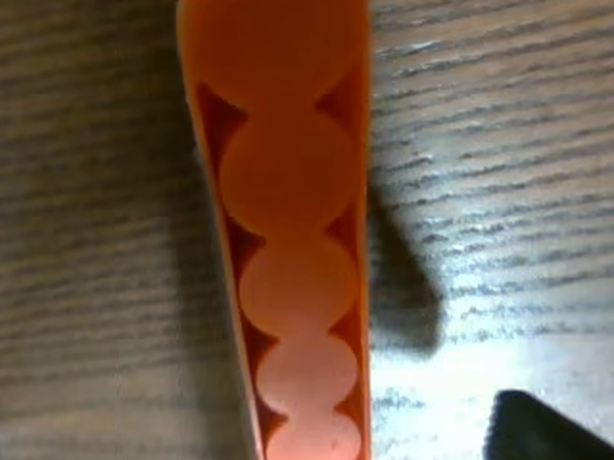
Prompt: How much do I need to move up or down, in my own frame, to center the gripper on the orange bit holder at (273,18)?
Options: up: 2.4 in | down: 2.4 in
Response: up: 2.4 in

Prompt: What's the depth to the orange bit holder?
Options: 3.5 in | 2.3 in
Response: 2.3 in

